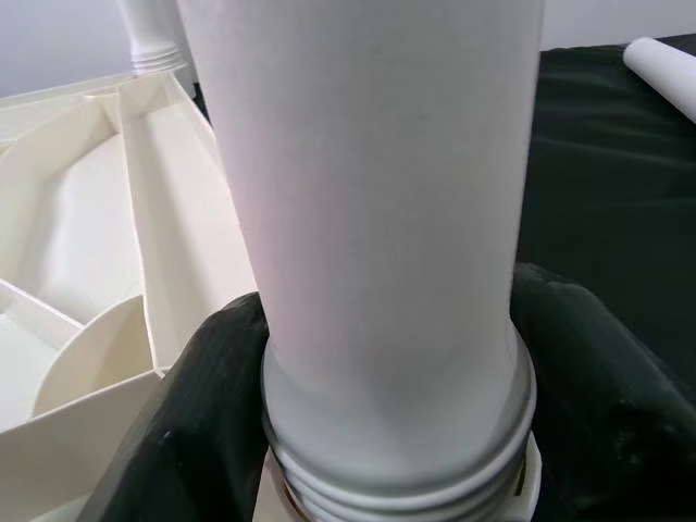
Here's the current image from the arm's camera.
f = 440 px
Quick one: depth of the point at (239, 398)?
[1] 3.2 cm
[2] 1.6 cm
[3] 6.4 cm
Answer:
[3] 6.4 cm
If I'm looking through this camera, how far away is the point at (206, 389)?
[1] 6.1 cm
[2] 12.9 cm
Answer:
[1] 6.1 cm
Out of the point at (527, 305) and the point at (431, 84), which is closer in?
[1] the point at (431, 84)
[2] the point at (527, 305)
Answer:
[1] the point at (431, 84)
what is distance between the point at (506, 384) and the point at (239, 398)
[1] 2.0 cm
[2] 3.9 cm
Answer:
[2] 3.9 cm
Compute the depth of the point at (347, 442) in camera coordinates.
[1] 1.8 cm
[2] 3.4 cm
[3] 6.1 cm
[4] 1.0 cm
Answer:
[3] 6.1 cm
